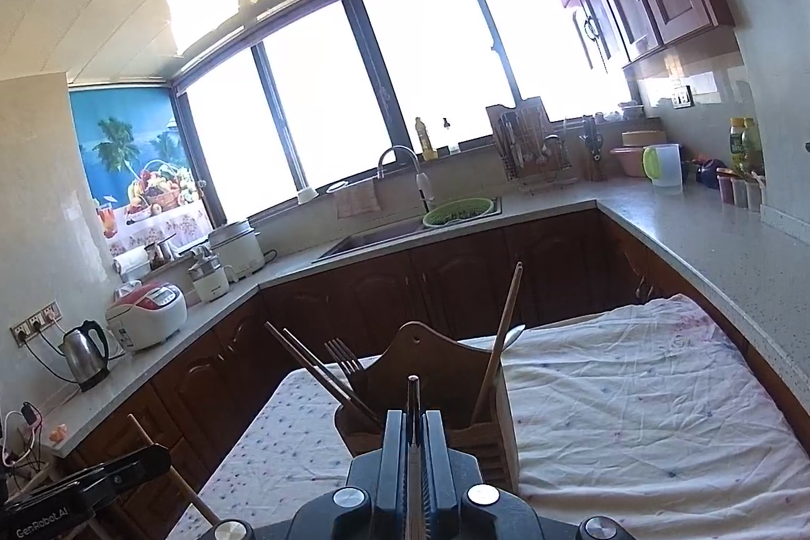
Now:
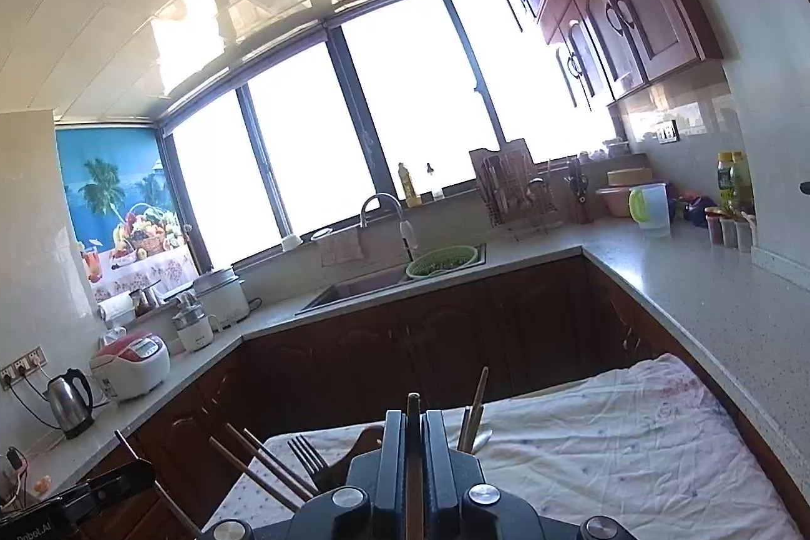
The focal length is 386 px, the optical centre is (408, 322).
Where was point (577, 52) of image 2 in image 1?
[594, 15]
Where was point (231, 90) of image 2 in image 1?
[246, 48]
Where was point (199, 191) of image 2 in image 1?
[213, 147]
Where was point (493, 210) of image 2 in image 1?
[509, 164]
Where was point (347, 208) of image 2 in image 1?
[363, 162]
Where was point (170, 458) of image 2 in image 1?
[186, 404]
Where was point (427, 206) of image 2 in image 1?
[443, 160]
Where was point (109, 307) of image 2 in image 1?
[124, 261]
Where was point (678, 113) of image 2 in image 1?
[693, 81]
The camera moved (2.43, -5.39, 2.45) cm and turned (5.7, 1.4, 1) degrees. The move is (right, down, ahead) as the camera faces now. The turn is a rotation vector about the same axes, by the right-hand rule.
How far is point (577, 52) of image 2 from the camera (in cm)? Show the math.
Match in image 1: (594, 15)
Lens distortion: too large to triangulate
Depth ≈ 113.1 cm
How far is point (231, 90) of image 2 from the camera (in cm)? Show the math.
Match in image 1: (246, 48)
Lens distortion: too large to triangulate
Depth ≈ 187.4 cm
